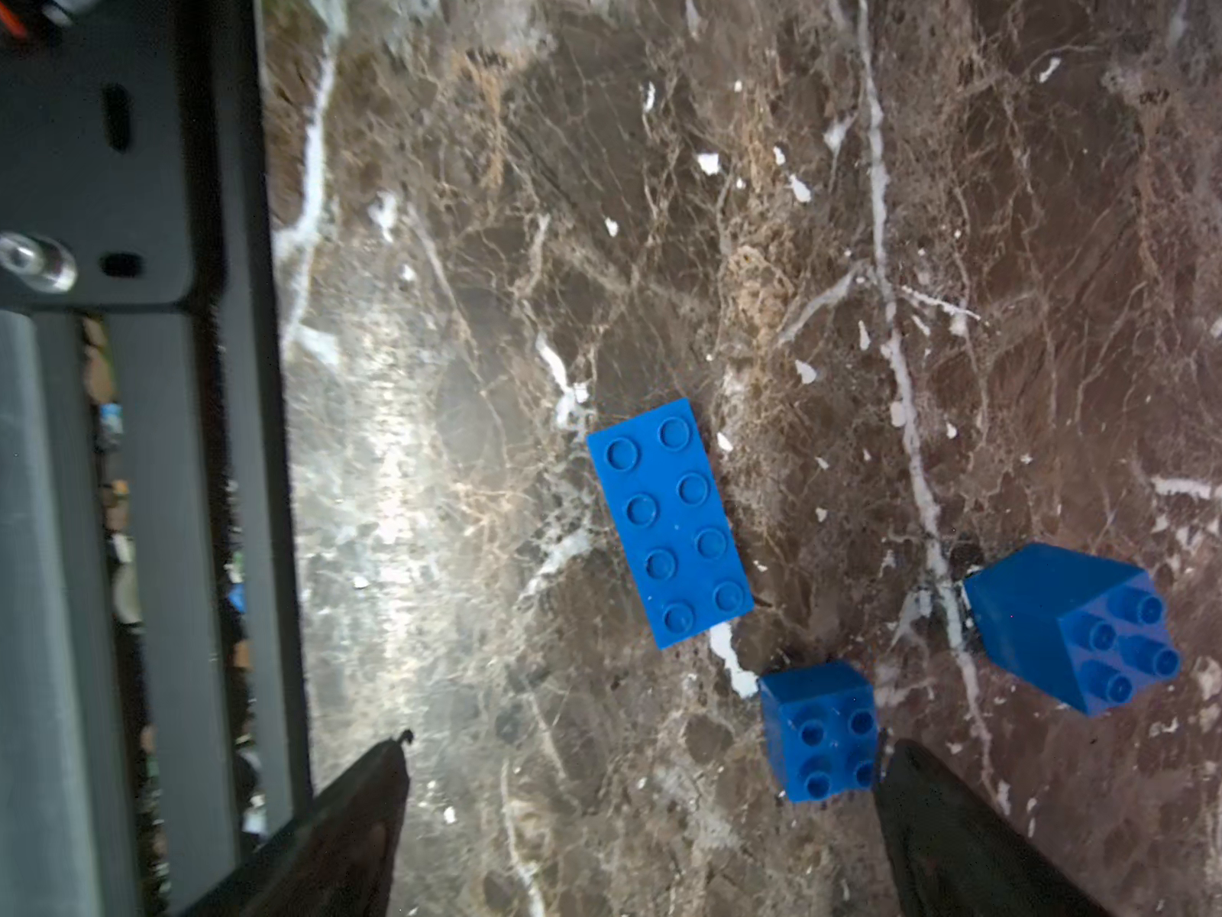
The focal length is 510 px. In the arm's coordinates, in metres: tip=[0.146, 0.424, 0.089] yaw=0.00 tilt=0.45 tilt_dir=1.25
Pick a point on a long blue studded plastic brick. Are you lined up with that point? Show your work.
Long blue studded plastic brick: pixel (651, 460)
Going straight down, the gripper lands at: (609, 623)
Gap right in the image: about 0.010 m
Gap up in the image: about 0.051 m
Image right, in the arm's axes = (cos(yaw), sin(yaw)) = (cos(0.00), sin(0.00)) = (1.000, 0.000)
Image up, in the arm's axes = (-sin(yaw), cos(yaw)) = (0.000, 1.000)
Move = gap right * image right + gap up * image up = 0.010 * (1.000, 0.000) + 0.051 * (0.000, 1.000) = (0.010, 0.051) m
New position = tip + move = (0.146, 0.424) + (0.010, 0.051) = (0.156, 0.475) m
Distance to move = sqrt(0.010^2 + 0.051^2) = 0.052 m
Lined up (within 0.02 m)? 0.052 >= 0.02, so no
